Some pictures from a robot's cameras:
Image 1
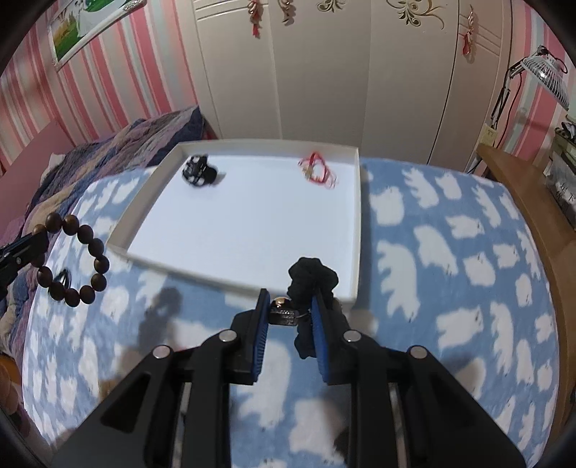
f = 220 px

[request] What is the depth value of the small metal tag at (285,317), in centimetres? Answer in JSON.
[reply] {"value_cm": 11.3}
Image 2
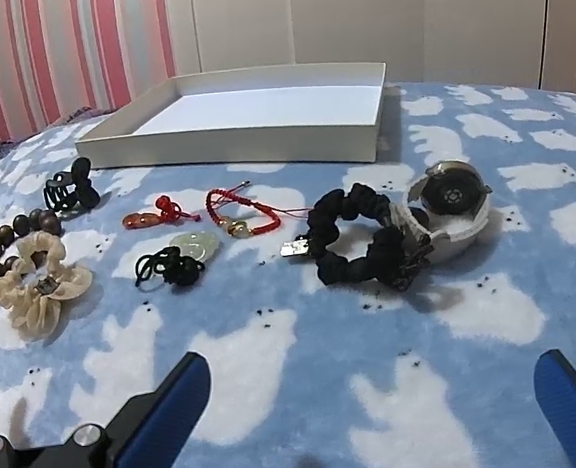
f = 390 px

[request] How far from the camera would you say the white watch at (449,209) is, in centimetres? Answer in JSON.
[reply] {"value_cm": 25.3}
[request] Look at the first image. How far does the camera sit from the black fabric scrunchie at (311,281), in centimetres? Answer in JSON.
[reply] {"value_cm": 11.5}
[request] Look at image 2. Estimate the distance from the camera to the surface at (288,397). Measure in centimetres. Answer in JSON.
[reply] {"value_cm": 16.3}
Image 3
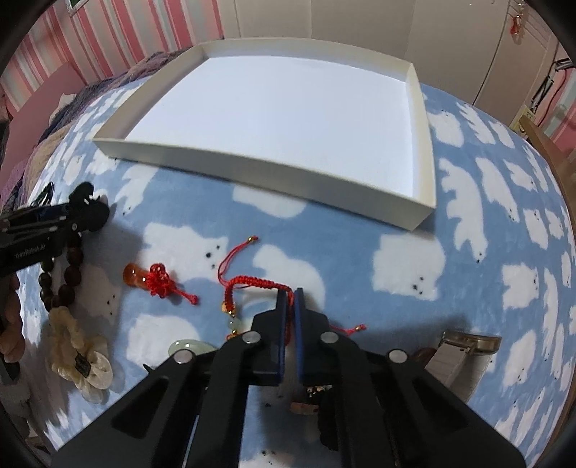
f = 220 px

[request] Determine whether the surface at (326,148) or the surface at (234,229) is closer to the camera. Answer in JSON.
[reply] {"value": "surface at (234,229)"}
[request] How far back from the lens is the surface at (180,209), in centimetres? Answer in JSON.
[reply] {"value_cm": 15.8}
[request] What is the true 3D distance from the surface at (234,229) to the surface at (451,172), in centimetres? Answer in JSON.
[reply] {"value_cm": 20.1}
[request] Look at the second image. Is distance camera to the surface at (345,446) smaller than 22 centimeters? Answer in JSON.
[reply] {"value": true}
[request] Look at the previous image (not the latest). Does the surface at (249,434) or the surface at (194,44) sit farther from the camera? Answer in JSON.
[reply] {"value": "surface at (194,44)"}
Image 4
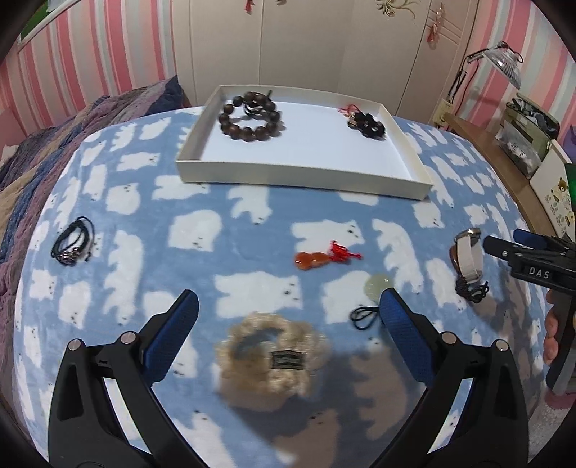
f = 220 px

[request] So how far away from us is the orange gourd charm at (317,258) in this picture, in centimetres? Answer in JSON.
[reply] {"value_cm": 21.3}
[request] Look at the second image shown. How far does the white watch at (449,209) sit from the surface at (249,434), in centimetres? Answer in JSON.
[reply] {"value_cm": 19.3}
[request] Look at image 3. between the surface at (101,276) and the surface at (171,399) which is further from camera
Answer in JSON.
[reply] {"value": "surface at (101,276)"}
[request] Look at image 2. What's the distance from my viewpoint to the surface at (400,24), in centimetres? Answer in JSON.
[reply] {"value_cm": 105.4}
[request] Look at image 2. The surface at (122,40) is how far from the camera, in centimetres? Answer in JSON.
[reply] {"value_cm": 174.5}
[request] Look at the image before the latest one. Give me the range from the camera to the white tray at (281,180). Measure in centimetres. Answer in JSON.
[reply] {"value_cm": 14.1}
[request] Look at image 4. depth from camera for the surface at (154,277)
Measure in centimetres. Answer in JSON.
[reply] {"value_cm": 18.6}
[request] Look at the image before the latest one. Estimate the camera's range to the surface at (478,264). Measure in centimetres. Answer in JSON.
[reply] {"value_cm": 13.0}
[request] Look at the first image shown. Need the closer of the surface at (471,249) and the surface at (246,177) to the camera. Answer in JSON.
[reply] {"value": "surface at (471,249)"}
